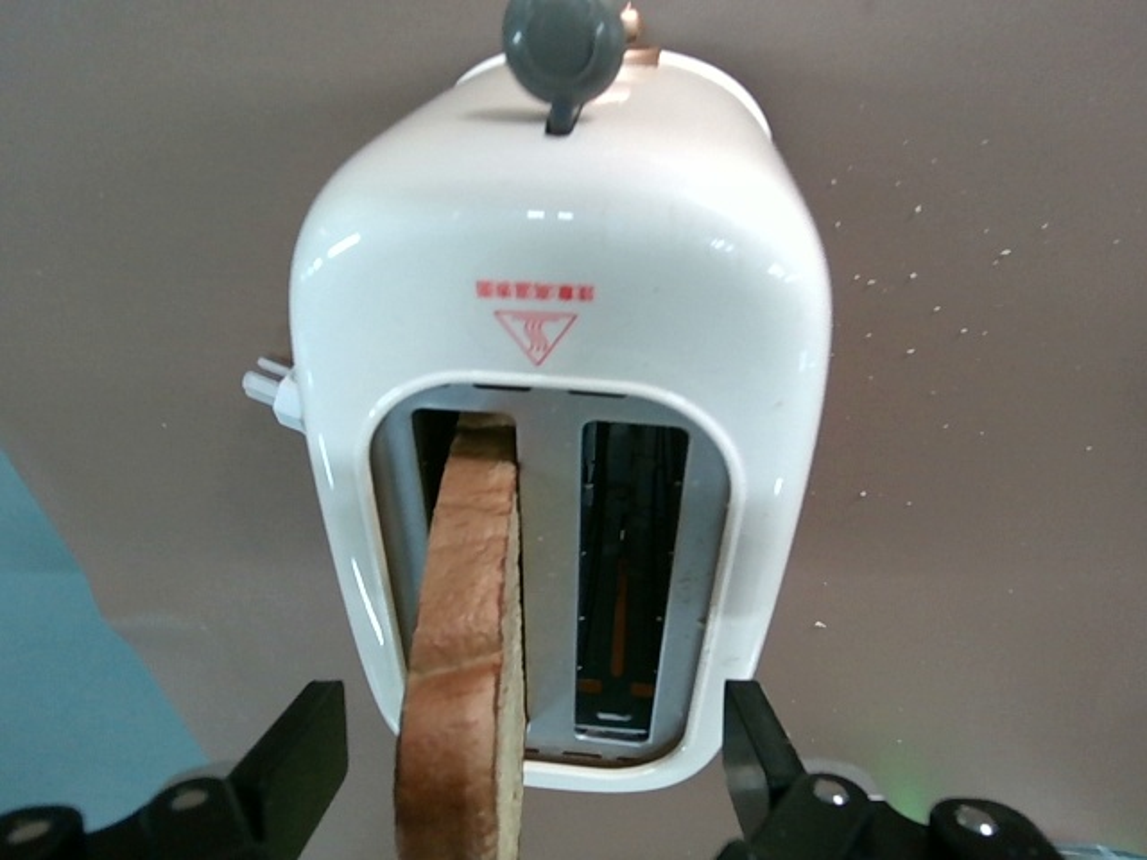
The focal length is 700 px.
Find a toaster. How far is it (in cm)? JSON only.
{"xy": [606, 285], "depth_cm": 13.8}
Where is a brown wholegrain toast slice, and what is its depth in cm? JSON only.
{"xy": [463, 706], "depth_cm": 13.1}
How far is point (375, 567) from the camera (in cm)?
19.1
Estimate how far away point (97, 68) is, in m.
0.278
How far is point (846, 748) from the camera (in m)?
0.485
